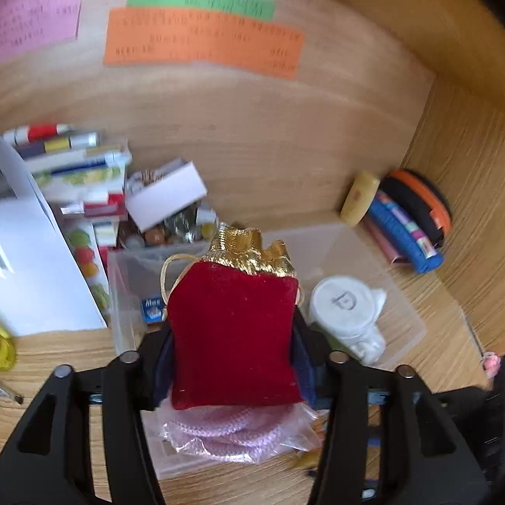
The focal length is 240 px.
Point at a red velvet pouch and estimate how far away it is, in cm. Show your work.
Position in the image: (230, 318)
Edges: (171, 328), (291, 325)
Apparent span = √((291 − 171)² + (328 − 325)²) = 120 px
Real span ≈ 5.1 cm
Depth = focal length × real span / apparent span = 240 × 5.1 / 120 = 10.2 cm
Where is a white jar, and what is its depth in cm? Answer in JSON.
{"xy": [342, 304], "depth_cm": 19.5}
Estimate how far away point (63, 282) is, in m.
0.147
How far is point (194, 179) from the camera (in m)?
0.202
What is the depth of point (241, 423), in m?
0.092
